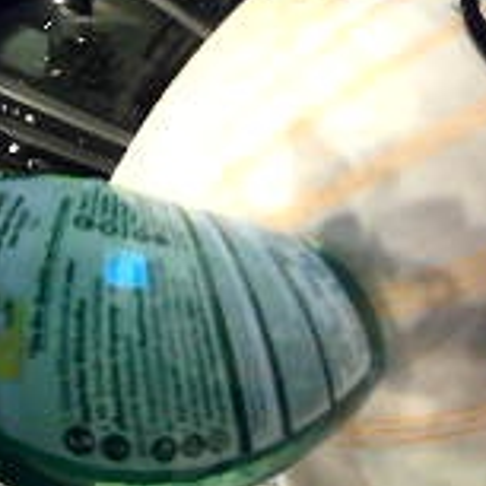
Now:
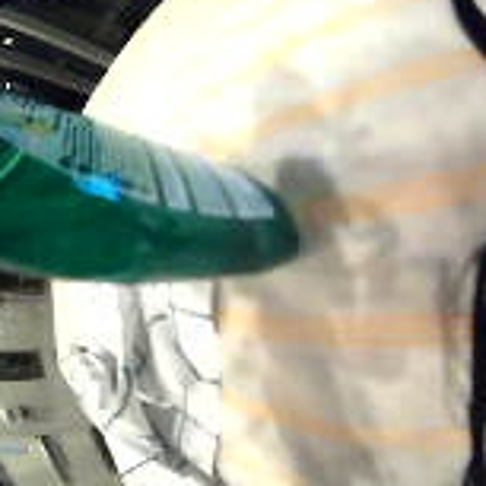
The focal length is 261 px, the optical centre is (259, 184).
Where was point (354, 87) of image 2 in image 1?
[396, 150]
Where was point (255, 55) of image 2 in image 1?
[279, 128]
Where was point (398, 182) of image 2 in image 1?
[465, 251]
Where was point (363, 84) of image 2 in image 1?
[406, 144]
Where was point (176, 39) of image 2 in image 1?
[192, 118]
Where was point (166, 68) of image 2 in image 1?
[185, 149]
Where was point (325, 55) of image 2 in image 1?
[357, 118]
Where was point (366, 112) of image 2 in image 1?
[416, 177]
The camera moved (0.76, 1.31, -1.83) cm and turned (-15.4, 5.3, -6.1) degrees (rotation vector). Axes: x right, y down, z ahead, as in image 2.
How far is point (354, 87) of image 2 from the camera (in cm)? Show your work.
Match in image 1: (396, 150)
Lens distortion: too large to triangulate
Depth ≈ 13.7 cm
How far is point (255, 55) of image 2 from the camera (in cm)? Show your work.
Match in image 1: (279, 128)
Lens distortion: too large to triangulate
Depth ≈ 19.0 cm
